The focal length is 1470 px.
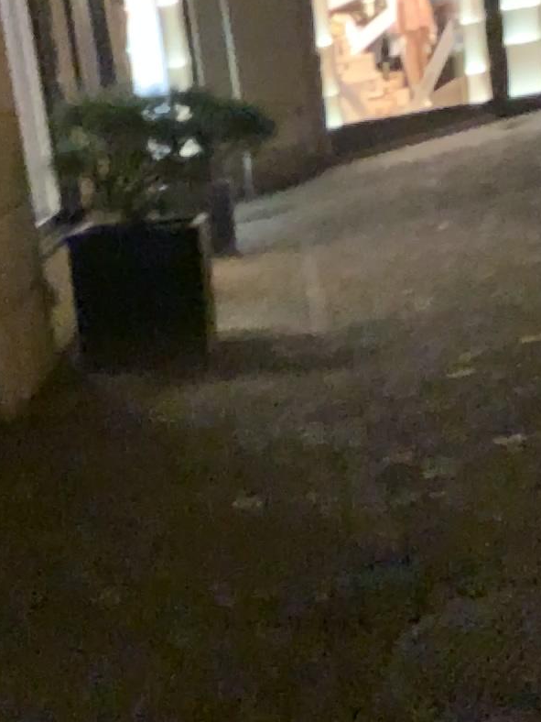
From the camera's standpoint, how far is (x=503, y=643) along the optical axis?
295 cm

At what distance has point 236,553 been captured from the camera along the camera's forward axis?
3652 millimetres

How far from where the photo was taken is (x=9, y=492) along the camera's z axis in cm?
440

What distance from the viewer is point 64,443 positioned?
4905mm

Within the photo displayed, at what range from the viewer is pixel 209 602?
11.0ft

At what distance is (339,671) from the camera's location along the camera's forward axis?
2931mm
